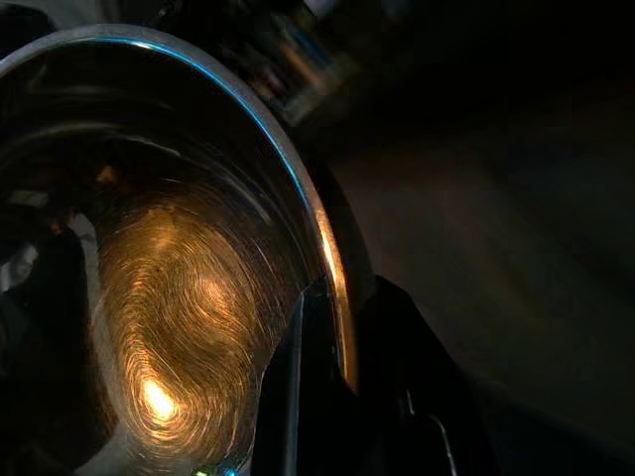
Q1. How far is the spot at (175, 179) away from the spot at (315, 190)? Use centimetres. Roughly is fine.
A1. 8 centimetres

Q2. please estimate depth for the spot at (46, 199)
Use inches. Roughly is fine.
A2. 6 inches

